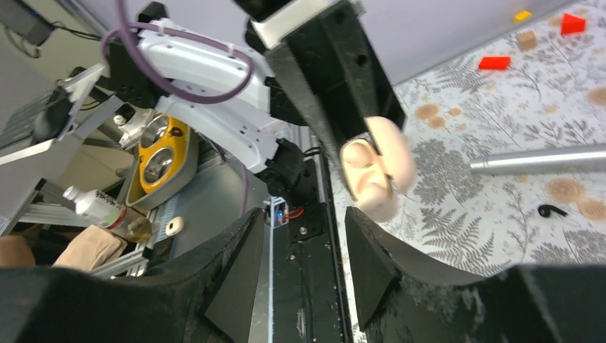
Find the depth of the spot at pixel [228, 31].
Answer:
The spot at pixel [228, 31] sits about 0.698 meters away.
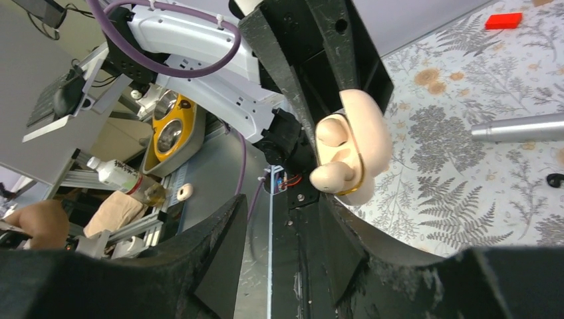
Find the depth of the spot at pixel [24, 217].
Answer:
The spot at pixel [24, 217] sits about 0.772 meters away.
